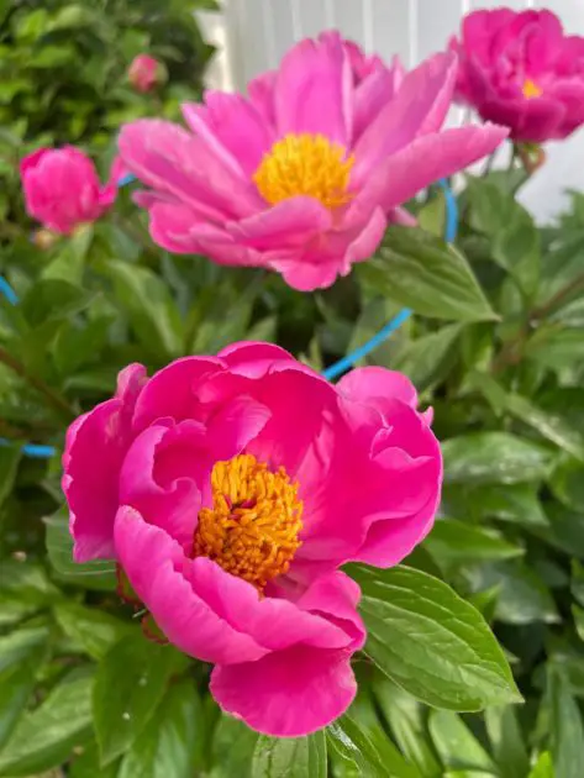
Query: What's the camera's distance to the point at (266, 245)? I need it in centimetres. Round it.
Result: 42
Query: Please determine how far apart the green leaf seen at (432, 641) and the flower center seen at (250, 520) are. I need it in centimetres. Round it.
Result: 6
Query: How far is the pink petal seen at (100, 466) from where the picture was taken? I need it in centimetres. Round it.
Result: 32
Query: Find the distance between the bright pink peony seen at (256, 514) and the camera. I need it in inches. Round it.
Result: 14
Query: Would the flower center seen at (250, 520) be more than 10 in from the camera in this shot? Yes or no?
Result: Yes.
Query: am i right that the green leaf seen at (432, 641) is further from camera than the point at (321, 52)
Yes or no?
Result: No.
